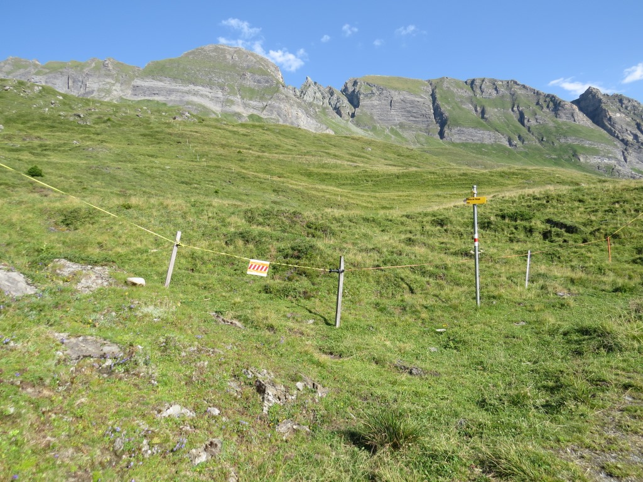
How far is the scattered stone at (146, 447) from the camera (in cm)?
506.6
